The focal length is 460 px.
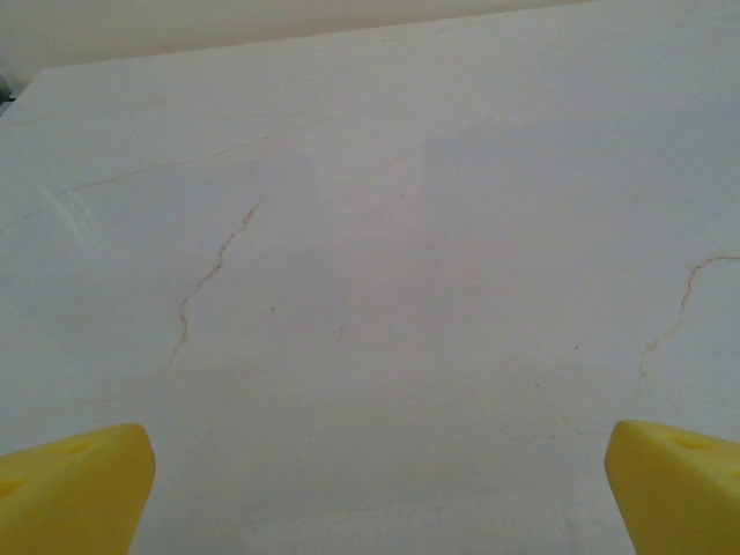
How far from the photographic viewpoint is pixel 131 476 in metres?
0.088

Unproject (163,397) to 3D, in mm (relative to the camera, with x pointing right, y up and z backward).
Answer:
(-80, -47, -175)

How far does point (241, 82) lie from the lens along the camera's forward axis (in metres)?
0.342

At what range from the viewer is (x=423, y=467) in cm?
14.9

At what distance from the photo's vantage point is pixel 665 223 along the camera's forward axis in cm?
21.0

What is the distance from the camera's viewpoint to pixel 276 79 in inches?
13.37

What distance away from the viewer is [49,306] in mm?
212

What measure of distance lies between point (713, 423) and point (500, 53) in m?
0.284

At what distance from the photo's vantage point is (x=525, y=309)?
18.6 centimetres

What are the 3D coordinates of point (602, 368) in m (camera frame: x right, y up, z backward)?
(0.086, -0.034, -0.166)

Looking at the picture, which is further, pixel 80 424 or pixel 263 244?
pixel 263 244

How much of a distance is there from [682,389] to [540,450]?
0.057 m

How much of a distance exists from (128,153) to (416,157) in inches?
7.35

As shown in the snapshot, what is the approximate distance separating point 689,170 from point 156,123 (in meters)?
0.328

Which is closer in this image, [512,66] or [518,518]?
[518,518]

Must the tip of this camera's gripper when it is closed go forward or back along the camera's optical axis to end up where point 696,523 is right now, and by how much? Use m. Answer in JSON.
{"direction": "back", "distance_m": 0.025}

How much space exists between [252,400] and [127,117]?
0.258m

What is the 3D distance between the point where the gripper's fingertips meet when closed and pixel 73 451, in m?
0.056

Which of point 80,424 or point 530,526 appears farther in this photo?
point 80,424

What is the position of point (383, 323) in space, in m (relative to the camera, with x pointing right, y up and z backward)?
(0.005, -0.019, -0.188)

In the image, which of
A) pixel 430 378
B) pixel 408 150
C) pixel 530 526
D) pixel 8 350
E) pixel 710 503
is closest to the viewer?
pixel 710 503

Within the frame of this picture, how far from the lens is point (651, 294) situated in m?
0.185

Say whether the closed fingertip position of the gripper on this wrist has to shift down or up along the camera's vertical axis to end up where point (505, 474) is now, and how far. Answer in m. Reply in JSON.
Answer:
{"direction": "down", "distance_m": 0.029}

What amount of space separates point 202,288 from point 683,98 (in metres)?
0.300

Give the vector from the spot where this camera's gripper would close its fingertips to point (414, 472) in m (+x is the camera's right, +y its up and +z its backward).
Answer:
(0.013, -0.029, -0.055)

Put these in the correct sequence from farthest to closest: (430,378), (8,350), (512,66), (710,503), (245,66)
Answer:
(245,66) → (512,66) → (8,350) → (430,378) → (710,503)

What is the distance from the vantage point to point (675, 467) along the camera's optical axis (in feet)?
0.239
